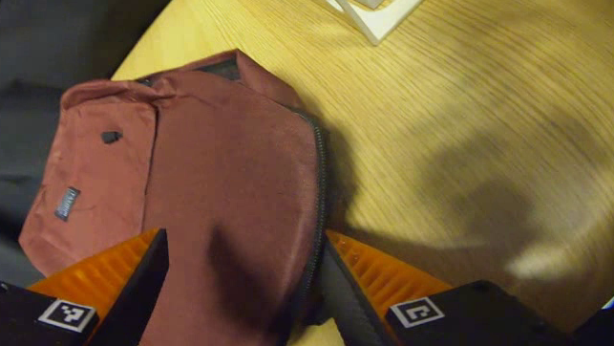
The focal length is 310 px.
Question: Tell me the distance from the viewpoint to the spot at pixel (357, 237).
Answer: Roughly 18.8 centimeters

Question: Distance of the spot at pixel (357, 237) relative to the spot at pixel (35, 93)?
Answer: Roughly 75.8 centimeters

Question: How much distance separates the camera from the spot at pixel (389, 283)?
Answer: Roughly 10.9 centimeters

